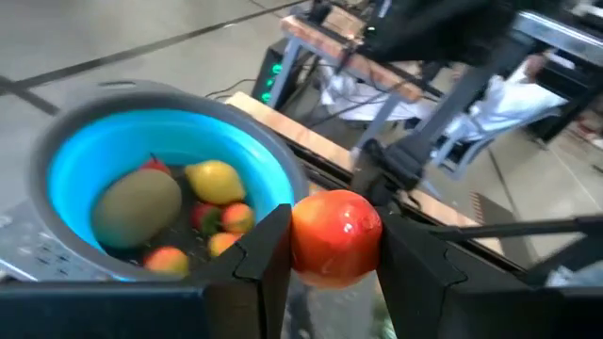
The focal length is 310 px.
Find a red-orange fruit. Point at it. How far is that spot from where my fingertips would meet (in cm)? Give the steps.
Where the fingertips would meet: pixel (331, 225), depth ≈ 11.0 cm
Red-orange fruit: pixel (334, 236), depth ≈ 8.5 cm
Forward = object depth − fingertip depth = 8.5 − 11.0 = -2.5 cm
Right of the fingertips ≈ -0.1 cm
Down from the fingertips ≈ -0.1 cm
Distance = √(forward² + right² + down²) = √((-2.5)² + (-0.1)² + (-0.1)²) = 2.5 cm
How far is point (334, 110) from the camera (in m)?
2.273
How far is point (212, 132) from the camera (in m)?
0.311
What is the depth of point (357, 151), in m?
0.775
